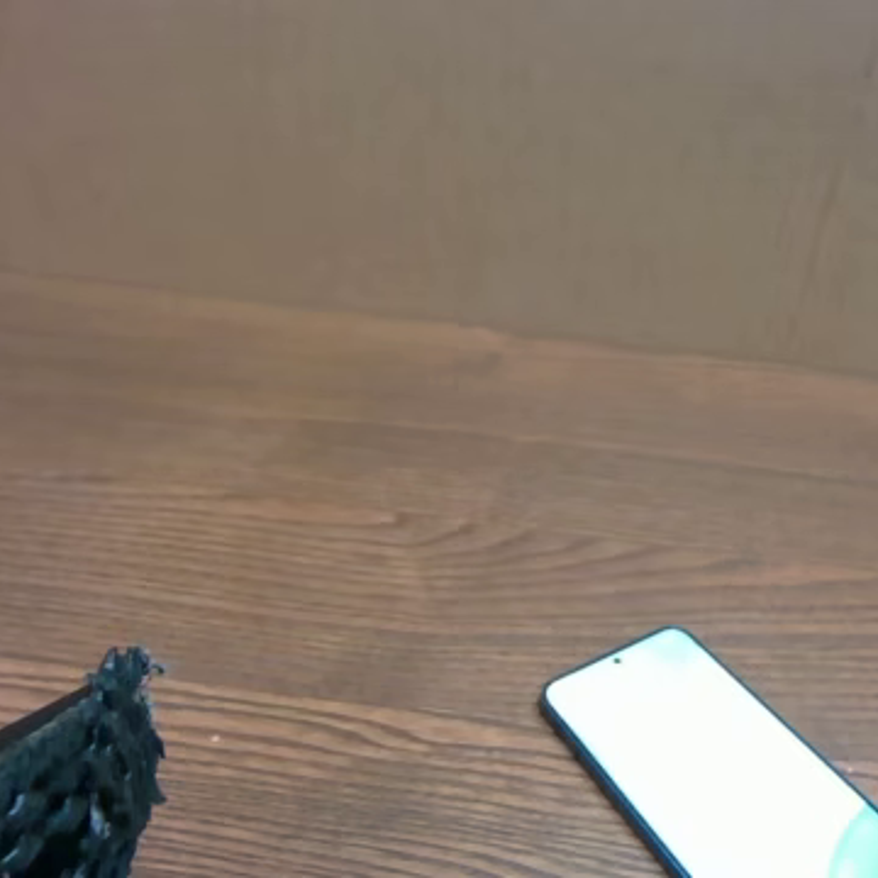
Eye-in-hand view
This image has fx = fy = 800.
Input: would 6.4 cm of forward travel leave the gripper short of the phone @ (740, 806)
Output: yes
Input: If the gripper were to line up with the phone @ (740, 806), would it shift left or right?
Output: right
